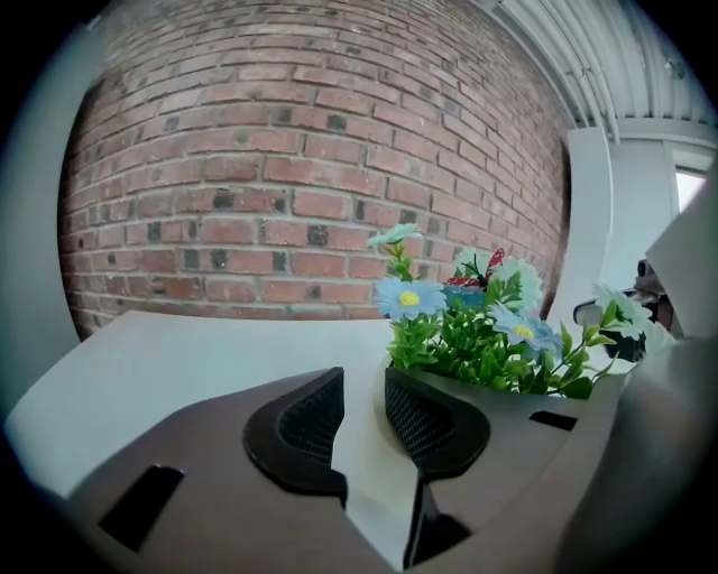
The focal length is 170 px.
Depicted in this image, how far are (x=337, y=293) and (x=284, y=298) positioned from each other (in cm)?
11.2

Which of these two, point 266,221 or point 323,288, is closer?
point 266,221

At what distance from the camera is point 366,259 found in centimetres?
36.1

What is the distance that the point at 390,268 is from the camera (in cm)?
38.4

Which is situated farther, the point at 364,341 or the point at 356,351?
the point at 364,341

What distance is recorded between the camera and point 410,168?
0.325m

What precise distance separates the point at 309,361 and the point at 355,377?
0.075 metres

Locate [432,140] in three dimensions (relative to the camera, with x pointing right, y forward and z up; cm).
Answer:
(16.8, 31.5, 34.8)

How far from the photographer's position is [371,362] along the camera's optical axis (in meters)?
0.264

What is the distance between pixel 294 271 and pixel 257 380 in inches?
8.12

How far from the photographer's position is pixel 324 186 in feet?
0.955

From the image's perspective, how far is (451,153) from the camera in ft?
1.106

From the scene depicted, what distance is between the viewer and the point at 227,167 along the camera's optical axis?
224mm

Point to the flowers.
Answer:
[482, 326]

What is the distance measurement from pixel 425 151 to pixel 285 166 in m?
0.309

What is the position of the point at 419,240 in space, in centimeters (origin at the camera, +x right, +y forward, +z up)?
(13.5, 38.5, 10.8)

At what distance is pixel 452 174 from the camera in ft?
1.169

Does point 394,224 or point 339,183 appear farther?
point 394,224
